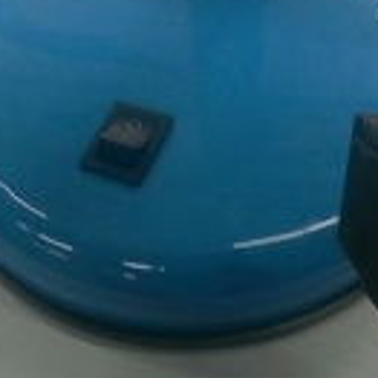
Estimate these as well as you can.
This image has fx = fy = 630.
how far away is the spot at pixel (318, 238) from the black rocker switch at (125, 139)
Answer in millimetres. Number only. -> 48
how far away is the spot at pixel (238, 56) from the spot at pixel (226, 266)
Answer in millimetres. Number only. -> 59
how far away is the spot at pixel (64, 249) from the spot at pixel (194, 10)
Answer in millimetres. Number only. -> 79
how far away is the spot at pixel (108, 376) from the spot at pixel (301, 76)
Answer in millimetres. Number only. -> 87
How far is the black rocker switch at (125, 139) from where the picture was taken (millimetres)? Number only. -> 144
